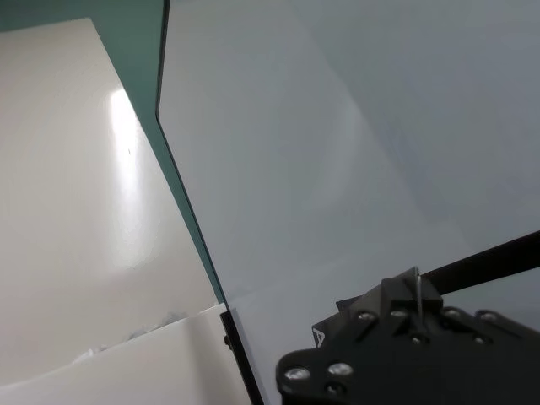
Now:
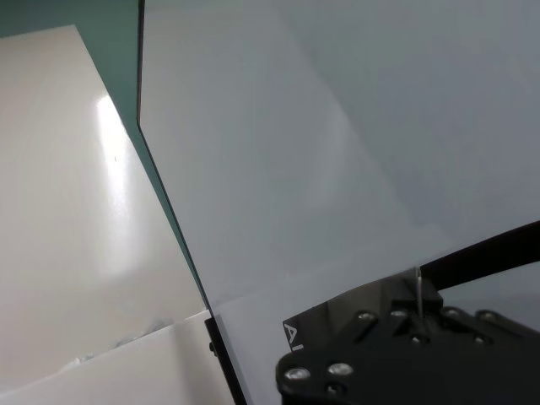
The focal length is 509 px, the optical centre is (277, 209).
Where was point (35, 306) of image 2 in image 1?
[48, 297]
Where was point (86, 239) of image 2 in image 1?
[99, 231]
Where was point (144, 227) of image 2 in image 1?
[157, 220]
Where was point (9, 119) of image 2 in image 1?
[23, 110]
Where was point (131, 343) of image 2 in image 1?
[144, 336]
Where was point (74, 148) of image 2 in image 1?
[88, 140]
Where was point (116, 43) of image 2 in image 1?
[130, 36]
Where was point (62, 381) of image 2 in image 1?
[76, 373]
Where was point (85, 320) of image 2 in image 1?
[98, 312]
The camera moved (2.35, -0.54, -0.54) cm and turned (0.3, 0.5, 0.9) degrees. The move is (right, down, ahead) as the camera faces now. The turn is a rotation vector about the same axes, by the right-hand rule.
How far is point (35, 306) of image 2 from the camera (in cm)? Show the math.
Same point in image 1: (48, 297)
Lens distortion: small
Corrected for the turn = (48, 297) rotated by (-0.3, -0.5, -0.9) degrees = (44, 304)
Shift in x = 44 - 35 = 9 px, too small to triangulate
Depth ≈ 119.8 cm
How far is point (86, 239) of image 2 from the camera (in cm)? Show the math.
Same point in image 1: (99, 231)
Lens distortion: small
Corrected for the turn = (99, 231) rotated by (-0.3, -0.5, -0.9) degrees = (94, 237)
Shift in x = 94 - 86 = 8 px, too small to triangulate
Depth ≈ 130.0 cm
